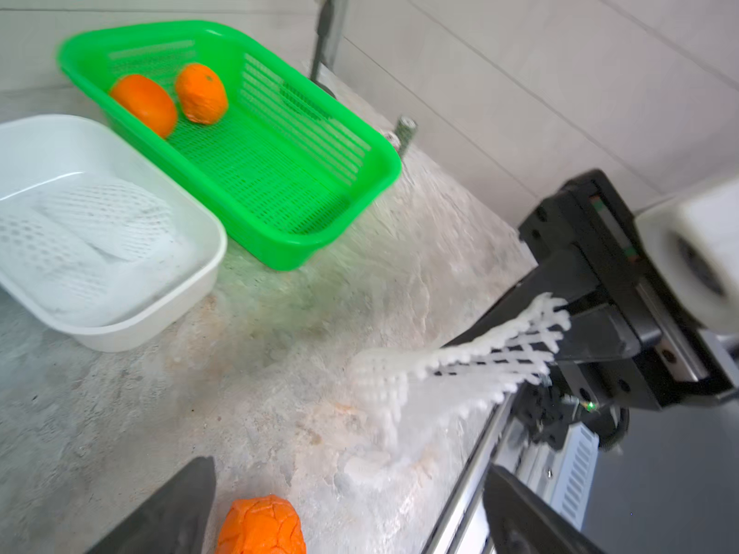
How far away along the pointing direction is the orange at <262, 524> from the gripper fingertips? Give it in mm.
Approx. 59 millimeters
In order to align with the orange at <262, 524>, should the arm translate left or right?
Left
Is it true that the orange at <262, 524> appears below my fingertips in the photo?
Yes
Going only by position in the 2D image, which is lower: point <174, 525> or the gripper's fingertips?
Point <174, 525>
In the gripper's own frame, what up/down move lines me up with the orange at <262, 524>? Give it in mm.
Down 141 millimeters
